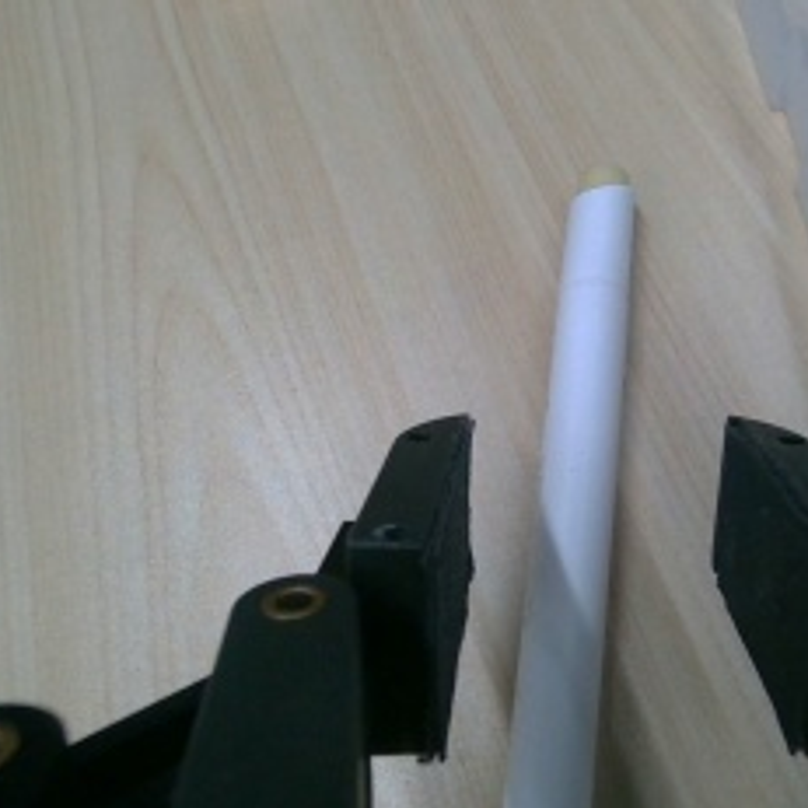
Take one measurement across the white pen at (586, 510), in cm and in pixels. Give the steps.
Real span ≈ 1.2 cm
Endpoints: (541, 506), (614, 514)
Span in pixels = sqrt((614 - 541)^2 + (514 - 506)^2) = 73 px
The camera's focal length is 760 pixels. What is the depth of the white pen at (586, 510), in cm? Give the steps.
Depth = focal length * real span / span in pixels = 760 * 1.2 / 73 = 12.5 cm
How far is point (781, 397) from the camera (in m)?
0.136
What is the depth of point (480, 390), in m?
0.142
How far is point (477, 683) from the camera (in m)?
0.120
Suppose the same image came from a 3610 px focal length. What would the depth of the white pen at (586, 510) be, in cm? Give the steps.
Depth = focal length * real span / span in pixels = 3610 * 1.2 / 73 = 59.3 cm
